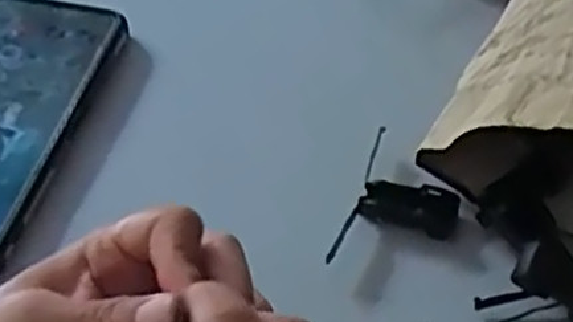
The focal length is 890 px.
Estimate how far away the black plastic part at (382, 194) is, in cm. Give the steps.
Edges: (385, 126), (327, 264)
Physical size ~ 6.9 cm
Size in the image = sqrt((385 - 327)**2 + (264 - 126)**2) = 150 px
Distance = focal length * physical size / size in the image = 890 * 6.9 / 150 = 40.9 cm
